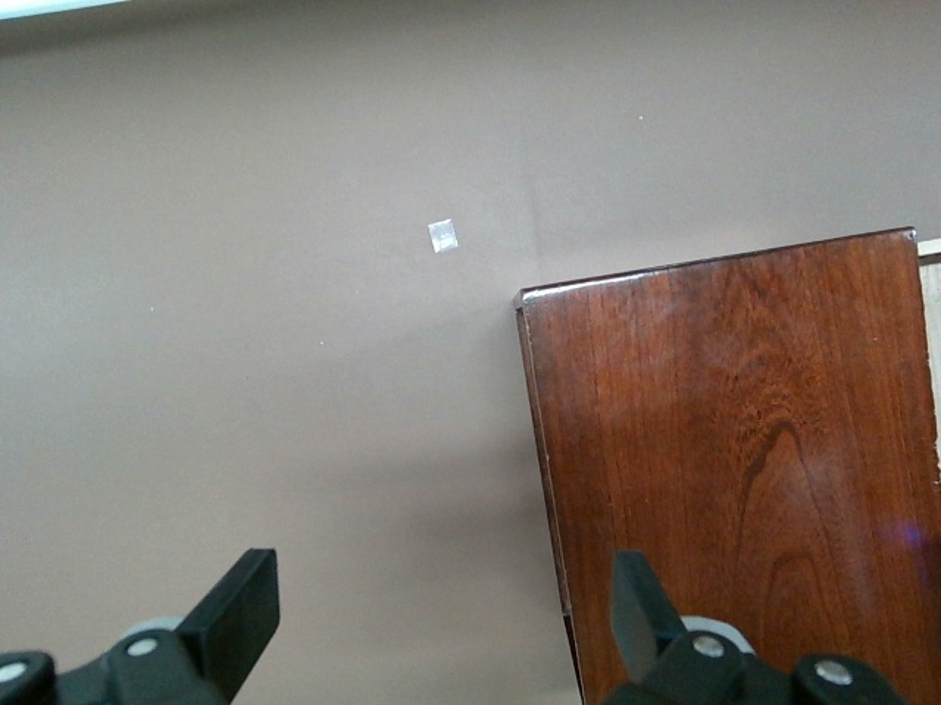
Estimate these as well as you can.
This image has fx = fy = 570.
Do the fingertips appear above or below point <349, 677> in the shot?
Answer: above
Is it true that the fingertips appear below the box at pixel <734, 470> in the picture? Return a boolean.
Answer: true
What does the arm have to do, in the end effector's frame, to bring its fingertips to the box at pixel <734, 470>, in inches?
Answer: right: 7.1 inches, then down: 1.2 inches, then forward: 8.2 inches
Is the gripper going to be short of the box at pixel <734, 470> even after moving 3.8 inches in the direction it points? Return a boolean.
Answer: true
